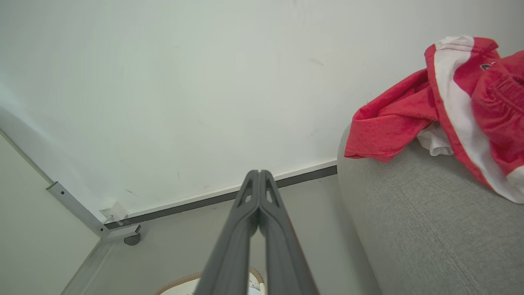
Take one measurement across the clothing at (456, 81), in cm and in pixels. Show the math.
True size ≈ 13.6 cm
Endpoints: (437, 154), (469, 36)
Apparent size = √((469 - 437)² + (154 - 36)²) = 122 px
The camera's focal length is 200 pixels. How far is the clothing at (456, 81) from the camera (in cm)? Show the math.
Distance from the camera = focal length · true size / apparent size = 200 · 13.6 / 122 = 22.3 cm
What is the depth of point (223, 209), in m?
0.85
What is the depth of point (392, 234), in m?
0.25
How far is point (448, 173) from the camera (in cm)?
22.5
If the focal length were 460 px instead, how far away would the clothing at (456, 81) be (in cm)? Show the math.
Distance from the camera = focal length · true size / apparent size = 460 · 13.6 / 122 = 51.3 cm
